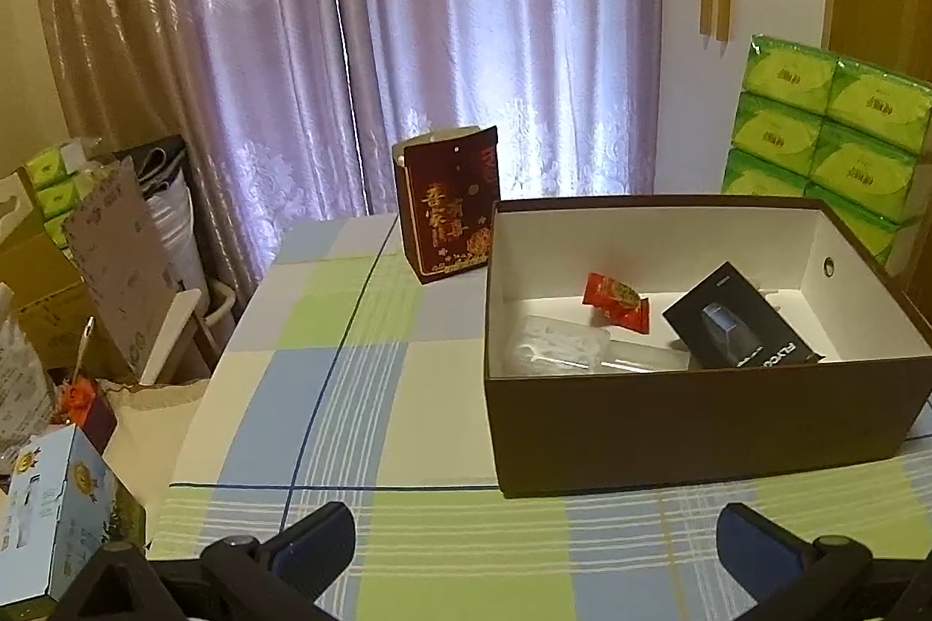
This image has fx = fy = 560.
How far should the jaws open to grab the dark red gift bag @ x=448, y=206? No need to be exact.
106 millimetres
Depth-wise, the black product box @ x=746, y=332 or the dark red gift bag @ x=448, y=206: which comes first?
the black product box
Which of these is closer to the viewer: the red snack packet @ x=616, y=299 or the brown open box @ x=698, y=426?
the brown open box
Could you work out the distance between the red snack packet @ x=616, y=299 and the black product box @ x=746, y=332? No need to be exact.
138 millimetres
